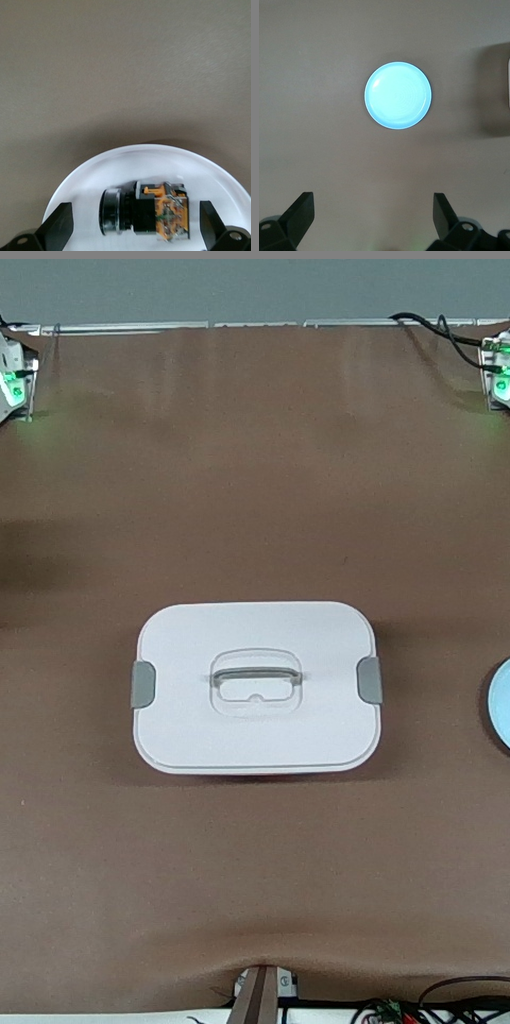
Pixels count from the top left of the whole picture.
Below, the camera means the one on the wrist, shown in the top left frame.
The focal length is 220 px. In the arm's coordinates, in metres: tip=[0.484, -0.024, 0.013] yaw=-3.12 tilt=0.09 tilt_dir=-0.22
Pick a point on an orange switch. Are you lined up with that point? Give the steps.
Orange switch: at (144, 210)
Spot straight below the gripper: (135, 205)
Offset right in the picture: about 0.008 m
Offset up in the picture: about -0.001 m
Picture right, in the arm's axes = (cos(yaw), sin(yaw)) = (cos(-3.12), sin(-3.12)) = (-1.000, -0.022)
Picture up, in the arm's axes = (-sin(yaw), cos(yaw)) = (0.022, -1.000)
Move = offset right * picture right + offset up * picture up = 0.008 * (-1.000, -0.022) + (-0.001) * (0.022, -1.000) = (-0.008, 0.001) m
Target = tip + move = (0.484, -0.024) + (-0.008, 0.001) = (0.476, -0.023) m
Distance to move = sqrt((-0.008)^2 + 0.001^2) = 0.008 m
Lined up (within 0.02 m)? 0.008 < 0.02, so yes
